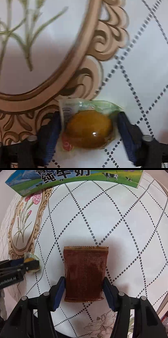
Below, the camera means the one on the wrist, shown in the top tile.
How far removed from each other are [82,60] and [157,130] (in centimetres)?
10.4

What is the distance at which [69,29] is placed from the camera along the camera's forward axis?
8.8 cm

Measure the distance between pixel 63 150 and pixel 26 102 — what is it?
0.183ft

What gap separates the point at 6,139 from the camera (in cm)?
9.3

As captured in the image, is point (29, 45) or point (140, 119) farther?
point (140, 119)

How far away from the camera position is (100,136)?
0.094m

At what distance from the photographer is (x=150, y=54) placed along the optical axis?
0.096m

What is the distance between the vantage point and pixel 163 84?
10.0 centimetres

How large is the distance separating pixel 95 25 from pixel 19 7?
6.6cm

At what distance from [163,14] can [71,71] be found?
10.7 cm

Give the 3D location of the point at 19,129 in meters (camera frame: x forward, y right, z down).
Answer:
(0.094, -0.057, 0.039)

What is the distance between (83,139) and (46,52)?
7.2 centimetres

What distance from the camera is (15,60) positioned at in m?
0.084

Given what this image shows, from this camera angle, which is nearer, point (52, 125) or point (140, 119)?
point (52, 125)

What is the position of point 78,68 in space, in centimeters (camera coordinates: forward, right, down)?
(9.6, -0.4, -1.2)

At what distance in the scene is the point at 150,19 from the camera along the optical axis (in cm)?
9.3

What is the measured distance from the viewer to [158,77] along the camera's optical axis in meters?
0.099

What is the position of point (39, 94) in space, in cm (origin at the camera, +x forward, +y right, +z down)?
(9.5, -3.5, 0.8)

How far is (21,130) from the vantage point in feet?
0.312

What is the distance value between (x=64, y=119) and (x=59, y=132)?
0.012 m
